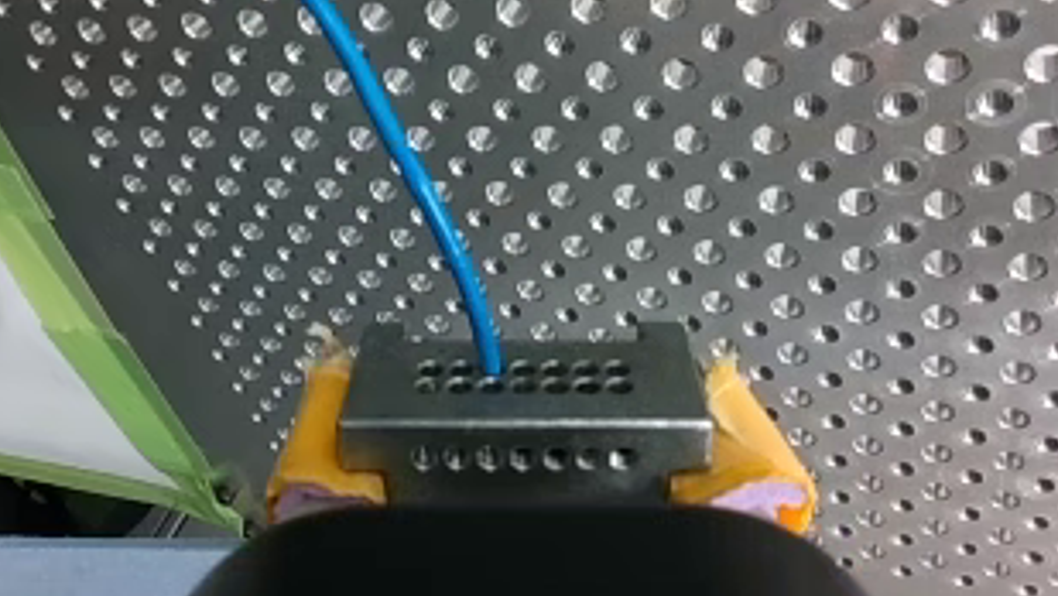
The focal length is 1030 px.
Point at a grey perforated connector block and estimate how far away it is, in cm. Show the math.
Pixel: (566, 433)
Opposite edges: (344, 416), (707, 416)
Span in the image = 707 - 344 = 363 px
Physical span ≈ 4.3 cm
Distance from the camera = focal length * physical span / span in the image = 1030 * 4.3 / 363 = 12.2 cm
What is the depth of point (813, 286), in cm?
29.1
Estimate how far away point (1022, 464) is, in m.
0.31
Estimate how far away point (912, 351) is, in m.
0.29
